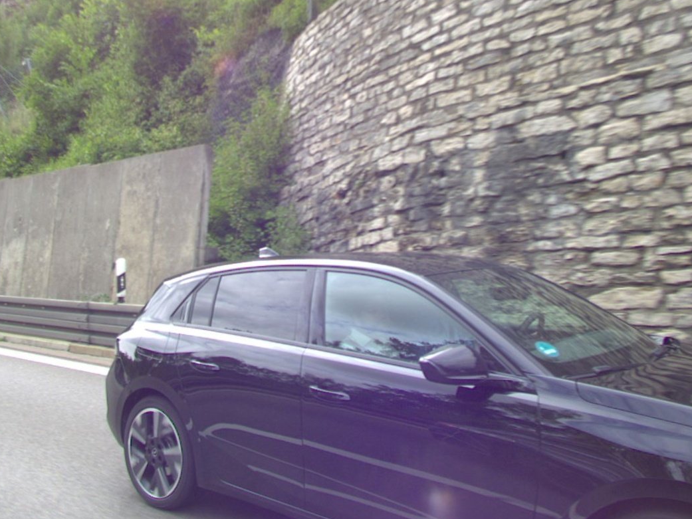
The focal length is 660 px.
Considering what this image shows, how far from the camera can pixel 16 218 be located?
12.5 meters

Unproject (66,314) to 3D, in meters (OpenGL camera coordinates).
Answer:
(-4.43, -0.85, -10.16)

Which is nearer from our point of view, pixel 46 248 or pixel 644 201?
pixel 644 201

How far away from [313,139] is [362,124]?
47.7 inches

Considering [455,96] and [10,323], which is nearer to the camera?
[455,96]

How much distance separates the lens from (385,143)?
7.96m

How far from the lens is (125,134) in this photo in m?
14.9

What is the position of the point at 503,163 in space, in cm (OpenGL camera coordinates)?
(157, 95, -687)

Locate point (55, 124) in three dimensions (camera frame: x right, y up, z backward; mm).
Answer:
(-9550, 4305, -20871)

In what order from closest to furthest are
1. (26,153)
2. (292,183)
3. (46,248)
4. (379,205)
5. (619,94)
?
(619,94) < (379,205) < (292,183) < (46,248) < (26,153)

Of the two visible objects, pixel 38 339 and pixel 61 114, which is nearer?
pixel 38 339

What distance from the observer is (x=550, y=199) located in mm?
6546

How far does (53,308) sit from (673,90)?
8.95 meters

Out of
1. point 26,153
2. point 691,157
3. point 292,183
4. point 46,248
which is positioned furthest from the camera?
point 26,153

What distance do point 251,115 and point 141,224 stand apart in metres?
2.75

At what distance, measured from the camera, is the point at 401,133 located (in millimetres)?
7787

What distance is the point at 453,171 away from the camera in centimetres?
725

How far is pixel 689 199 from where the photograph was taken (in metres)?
5.87

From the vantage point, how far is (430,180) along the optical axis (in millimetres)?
7243

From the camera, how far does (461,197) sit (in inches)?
279

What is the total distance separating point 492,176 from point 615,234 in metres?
1.28

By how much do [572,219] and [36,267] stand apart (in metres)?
9.60

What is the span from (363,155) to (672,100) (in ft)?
11.6
